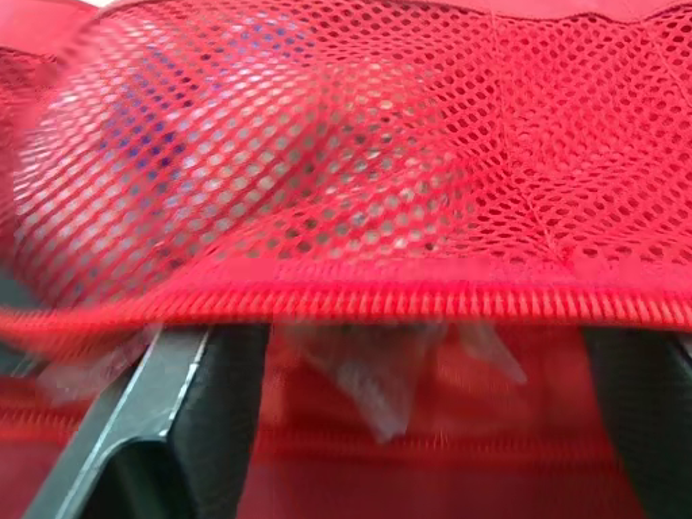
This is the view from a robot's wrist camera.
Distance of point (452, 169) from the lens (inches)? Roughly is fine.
4 inches
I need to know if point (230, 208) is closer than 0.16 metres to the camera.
yes
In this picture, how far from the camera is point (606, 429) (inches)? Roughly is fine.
3 inches
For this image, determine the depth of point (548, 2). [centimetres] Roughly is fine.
15 centimetres
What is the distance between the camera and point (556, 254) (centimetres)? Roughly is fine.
8 centimetres
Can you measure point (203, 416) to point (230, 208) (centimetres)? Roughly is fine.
5 centimetres
